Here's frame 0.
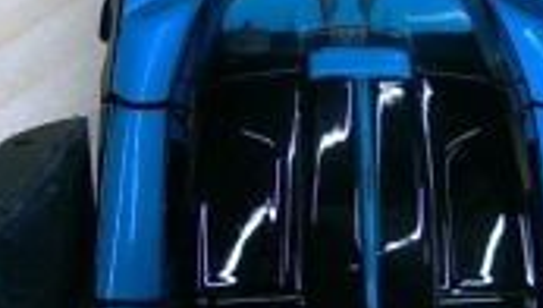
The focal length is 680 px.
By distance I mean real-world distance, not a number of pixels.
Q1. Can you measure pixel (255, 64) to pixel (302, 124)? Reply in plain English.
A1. It's about 0.9 centimeters.

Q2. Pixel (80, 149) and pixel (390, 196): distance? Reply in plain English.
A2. That's roughly 4.0 centimeters.

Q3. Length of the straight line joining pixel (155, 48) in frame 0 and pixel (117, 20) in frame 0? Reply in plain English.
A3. Best guess: 0.7 centimeters.

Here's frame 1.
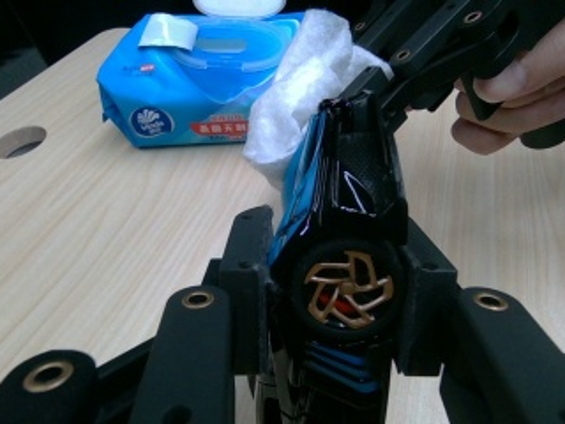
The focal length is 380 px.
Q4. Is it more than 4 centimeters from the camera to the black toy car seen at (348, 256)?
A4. yes

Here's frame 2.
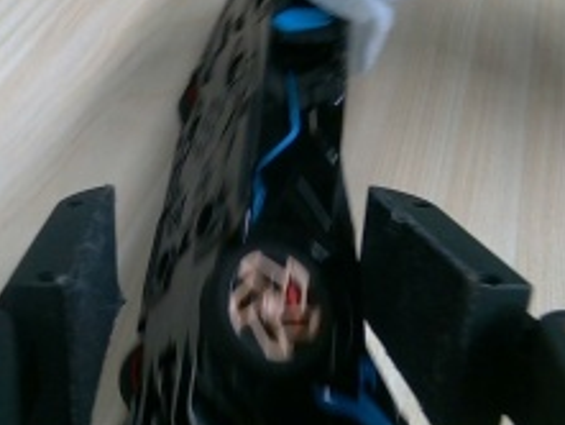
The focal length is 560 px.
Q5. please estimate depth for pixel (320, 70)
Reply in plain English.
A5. The camera is 10.7 centimeters from pixel (320, 70).

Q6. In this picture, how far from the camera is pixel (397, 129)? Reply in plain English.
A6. Depth: 21.9 centimeters.

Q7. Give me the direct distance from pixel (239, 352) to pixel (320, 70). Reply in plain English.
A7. Just about 5.7 centimeters.

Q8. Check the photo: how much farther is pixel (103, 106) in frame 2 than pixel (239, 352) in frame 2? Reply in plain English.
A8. Looks like 10.2 centimeters.

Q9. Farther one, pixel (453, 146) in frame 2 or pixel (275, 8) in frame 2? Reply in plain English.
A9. I think pixel (453, 146) in frame 2.

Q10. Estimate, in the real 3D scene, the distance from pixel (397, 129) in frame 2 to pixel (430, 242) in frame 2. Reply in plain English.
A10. Estimated: 14.6 centimeters.

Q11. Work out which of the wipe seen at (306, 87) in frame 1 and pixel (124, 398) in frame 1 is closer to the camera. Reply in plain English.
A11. Pixel (124, 398) in frame 1 is closest.

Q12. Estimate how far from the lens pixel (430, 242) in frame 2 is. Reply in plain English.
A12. I'd estimate 7.9 centimeters.

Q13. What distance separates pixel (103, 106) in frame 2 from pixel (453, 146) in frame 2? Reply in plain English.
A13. Best guess: 13.3 centimeters.

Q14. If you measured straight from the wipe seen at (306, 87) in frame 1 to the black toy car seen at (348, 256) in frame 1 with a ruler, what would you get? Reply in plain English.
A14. Best guess: 6.6 centimeters.

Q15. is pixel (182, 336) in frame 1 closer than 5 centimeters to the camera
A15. no

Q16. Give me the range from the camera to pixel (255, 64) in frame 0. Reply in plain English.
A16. Somewhere near 7.8 centimeters.

